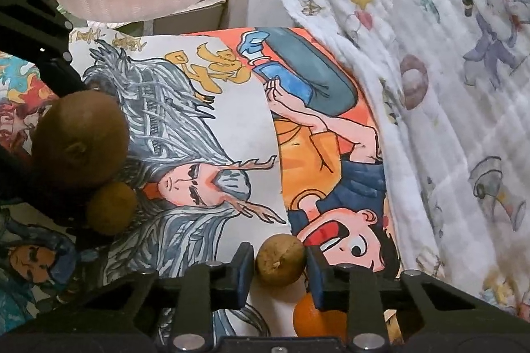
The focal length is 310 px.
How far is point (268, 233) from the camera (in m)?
0.179
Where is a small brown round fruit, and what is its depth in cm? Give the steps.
Position in the image: (281, 256)
Opposite edges: (280, 234), (280, 286)
Size in the image = 286 - 234 = 52 px
Real size ≈ 2.6 cm
Depth = focal length × real size / size in the image = 310 × 2.6 / 52 = 15.5 cm
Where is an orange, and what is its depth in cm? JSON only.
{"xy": [311, 323], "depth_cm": 14.4}
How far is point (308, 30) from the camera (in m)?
0.285
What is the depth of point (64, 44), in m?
0.140
